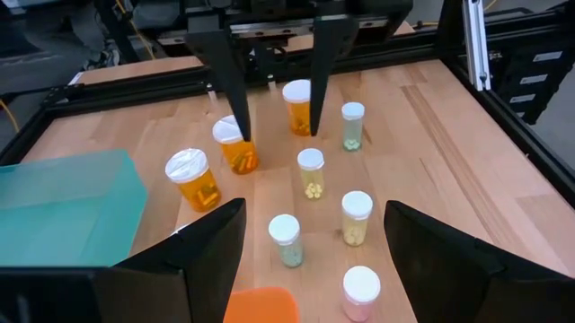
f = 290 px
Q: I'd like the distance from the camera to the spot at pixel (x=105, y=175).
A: 14.3 inches
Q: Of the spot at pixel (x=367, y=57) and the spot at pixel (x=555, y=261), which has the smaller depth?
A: The spot at pixel (x=555, y=261)
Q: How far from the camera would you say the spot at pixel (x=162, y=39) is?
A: 7.8 inches
